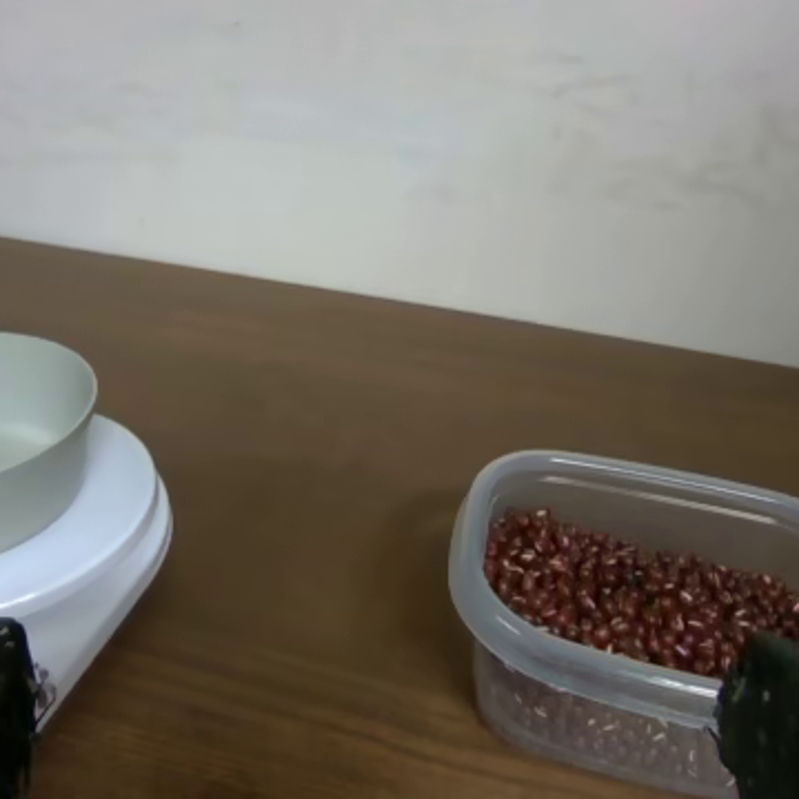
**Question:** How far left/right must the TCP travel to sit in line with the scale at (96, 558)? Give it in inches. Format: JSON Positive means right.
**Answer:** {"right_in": -4.6}

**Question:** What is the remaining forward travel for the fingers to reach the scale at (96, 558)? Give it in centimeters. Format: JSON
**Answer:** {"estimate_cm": 16.0}

